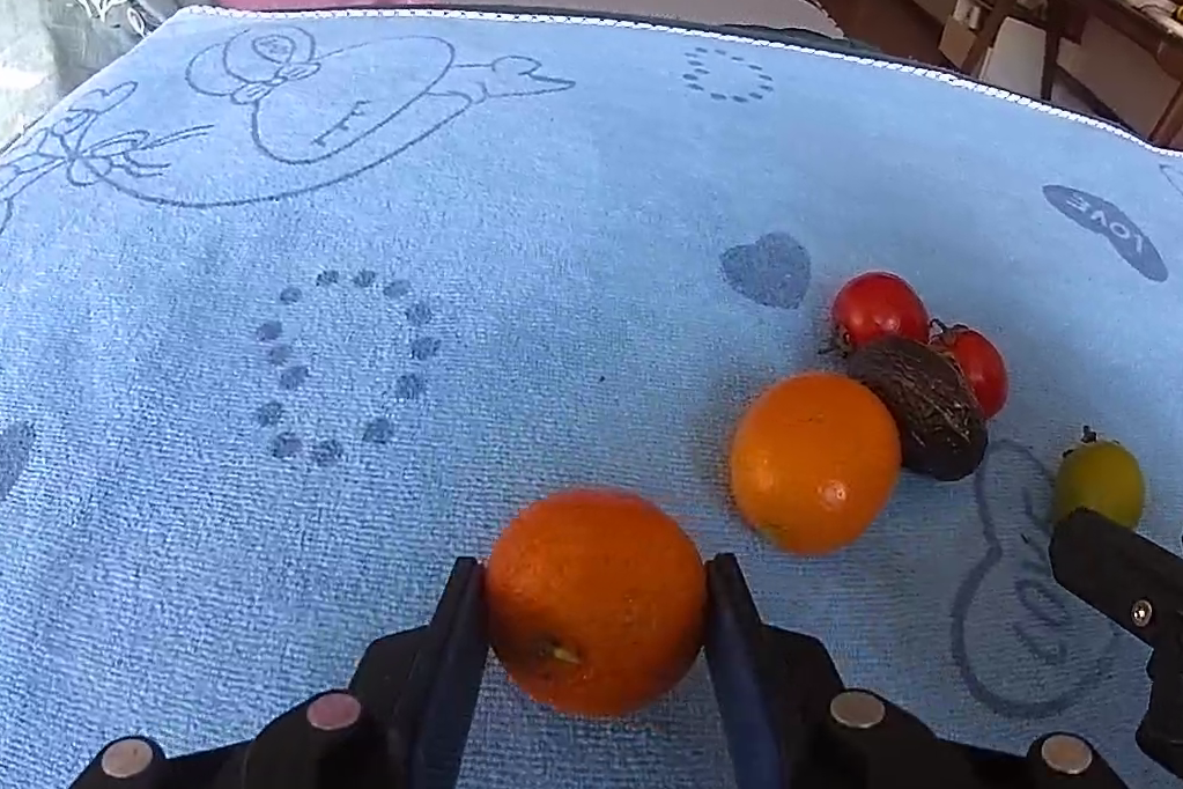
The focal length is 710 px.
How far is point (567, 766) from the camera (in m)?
0.117
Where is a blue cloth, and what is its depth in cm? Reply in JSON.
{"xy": [297, 301], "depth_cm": 18.6}
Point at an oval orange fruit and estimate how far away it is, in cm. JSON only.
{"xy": [592, 577], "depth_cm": 10.5}
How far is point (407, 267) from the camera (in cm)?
19.9
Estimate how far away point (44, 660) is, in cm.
10.8
